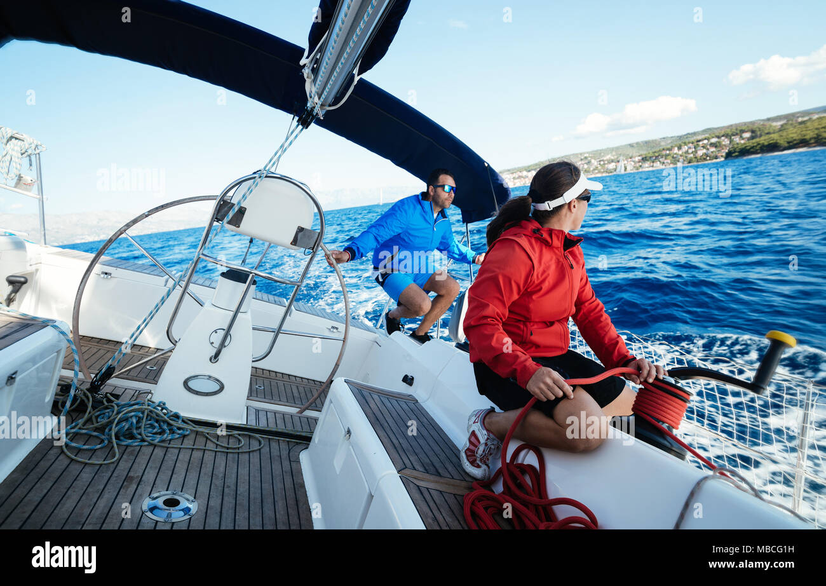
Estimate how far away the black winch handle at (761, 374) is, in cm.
106.4
